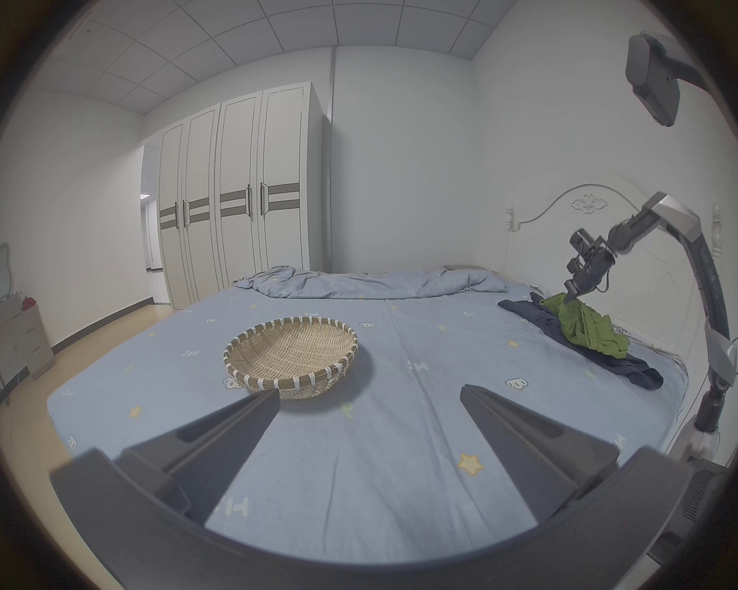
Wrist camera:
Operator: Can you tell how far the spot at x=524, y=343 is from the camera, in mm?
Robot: 504 millimeters.
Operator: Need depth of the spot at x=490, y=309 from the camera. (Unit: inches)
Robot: 30.5 inches.
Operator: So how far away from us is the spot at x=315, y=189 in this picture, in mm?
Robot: 1467 millimeters.
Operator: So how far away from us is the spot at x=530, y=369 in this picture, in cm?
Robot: 38.7 centimeters.
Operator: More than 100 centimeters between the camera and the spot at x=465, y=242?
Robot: Yes.
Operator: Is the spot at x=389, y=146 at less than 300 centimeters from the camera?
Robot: Yes.
